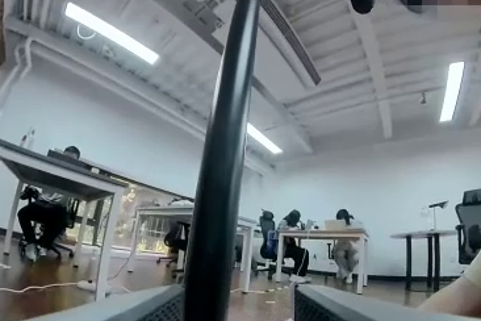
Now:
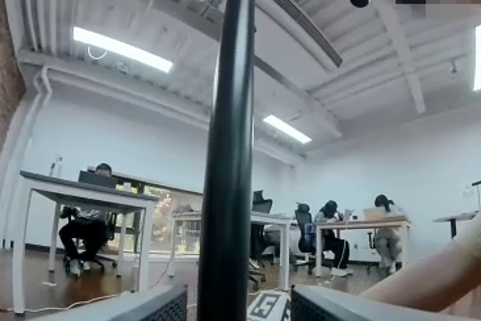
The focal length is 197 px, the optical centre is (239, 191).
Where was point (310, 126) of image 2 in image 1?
[283, 138]
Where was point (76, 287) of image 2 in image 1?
[31, 272]
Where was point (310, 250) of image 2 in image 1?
[271, 257]
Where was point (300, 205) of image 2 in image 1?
[265, 213]
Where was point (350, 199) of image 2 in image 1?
[312, 210]
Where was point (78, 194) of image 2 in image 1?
[51, 170]
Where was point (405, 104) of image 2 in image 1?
[374, 128]
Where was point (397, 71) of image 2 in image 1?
[370, 96]
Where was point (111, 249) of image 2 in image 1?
[69, 238]
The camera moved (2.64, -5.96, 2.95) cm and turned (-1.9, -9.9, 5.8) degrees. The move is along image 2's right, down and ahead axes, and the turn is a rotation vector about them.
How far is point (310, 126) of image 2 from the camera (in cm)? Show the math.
In image 1: (283, 138)
Lens distortion: small
Without the rotation = (283, 138) rotated by (1.9, 9.9, -5.8) degrees = (315, 122)
Shift in x = 315 − 310 = 5 px, too small to triangulate
Estimated depth ≈ 389.3 cm
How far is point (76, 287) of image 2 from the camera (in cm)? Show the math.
In image 1: (31, 272)
Lens distortion: too large to triangulate
Estimated depth ≈ 121.5 cm
